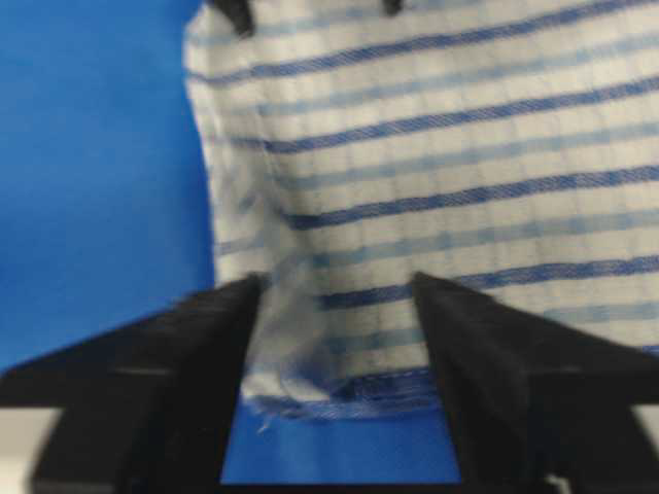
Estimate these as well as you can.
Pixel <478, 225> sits 21.3cm from the camera.
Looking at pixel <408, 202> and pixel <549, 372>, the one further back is pixel <408, 202>.
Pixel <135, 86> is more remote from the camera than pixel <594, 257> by 4.2cm.
